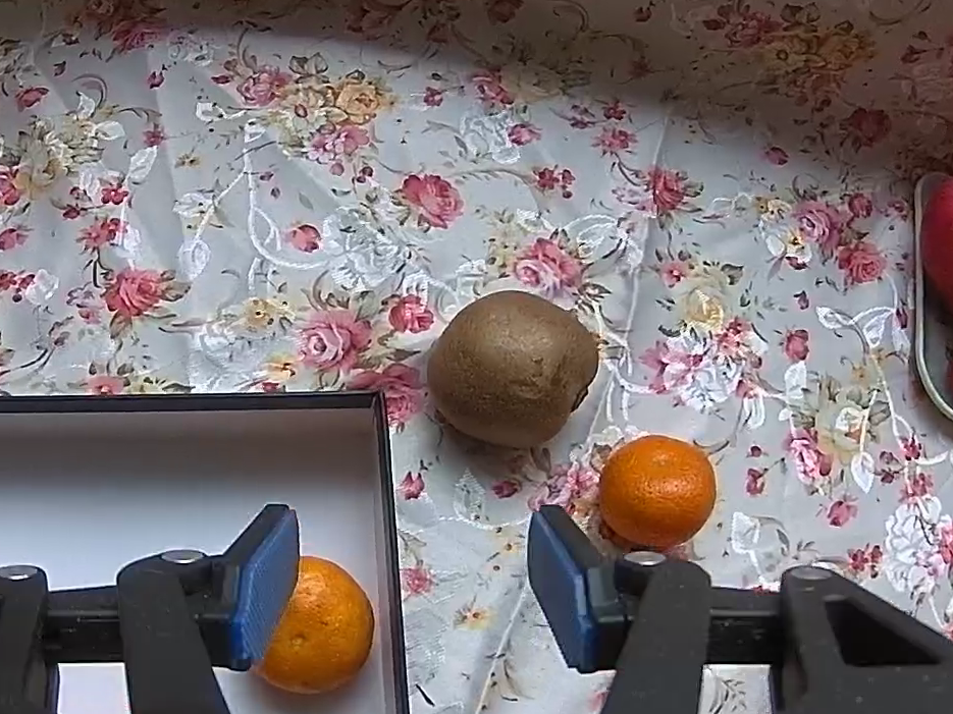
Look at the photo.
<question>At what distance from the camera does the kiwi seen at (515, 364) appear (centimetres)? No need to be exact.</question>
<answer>Roughly 23 cm.</answer>
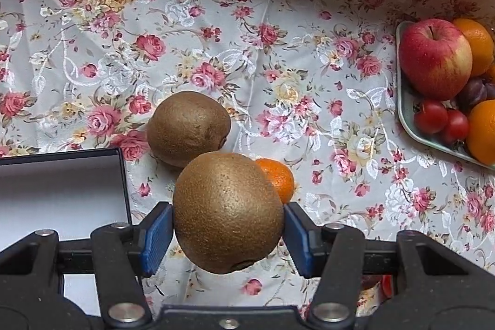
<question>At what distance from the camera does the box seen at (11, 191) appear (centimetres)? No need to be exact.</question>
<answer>Roughly 21 cm.</answer>
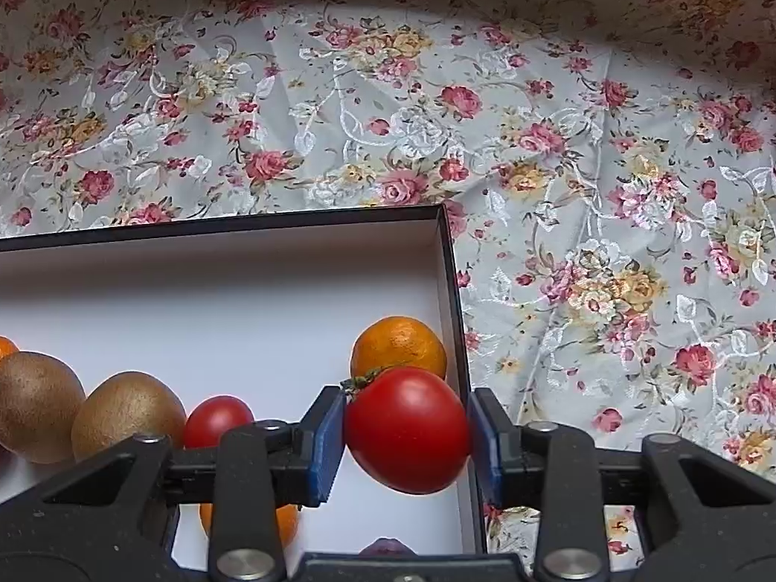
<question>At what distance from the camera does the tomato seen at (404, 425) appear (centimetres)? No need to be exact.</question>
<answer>Roughly 12 cm.</answer>
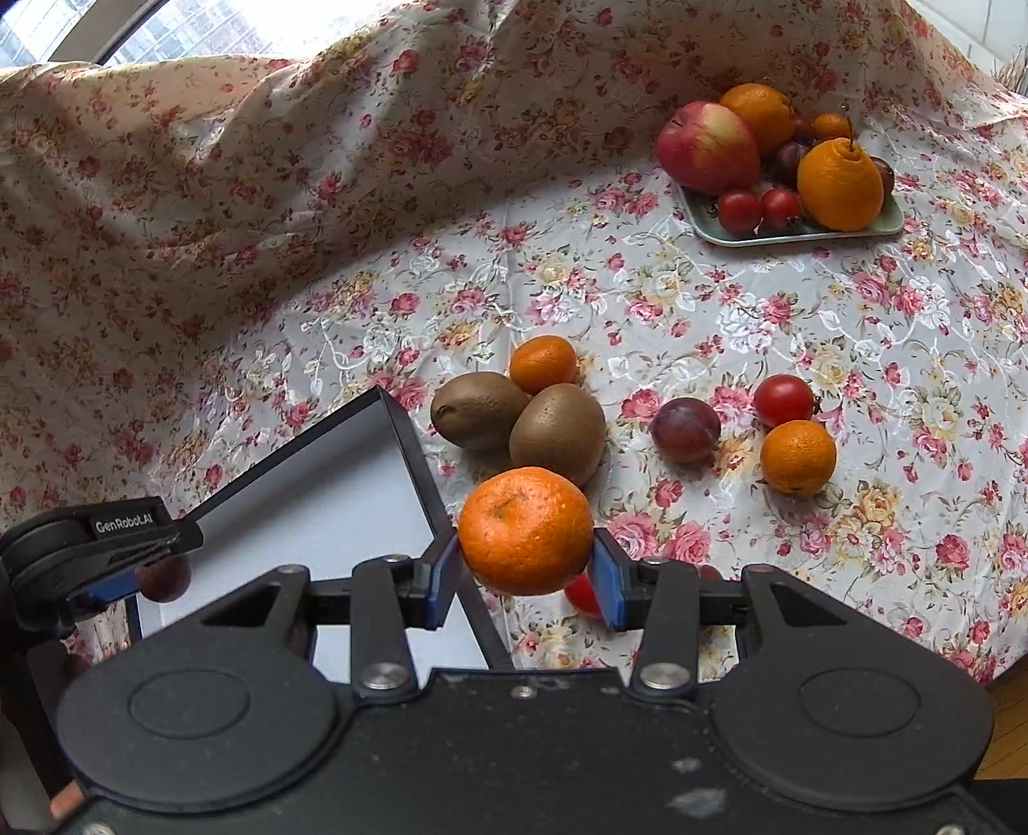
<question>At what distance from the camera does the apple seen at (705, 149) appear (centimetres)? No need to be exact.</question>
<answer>Roughly 27 cm.</answer>
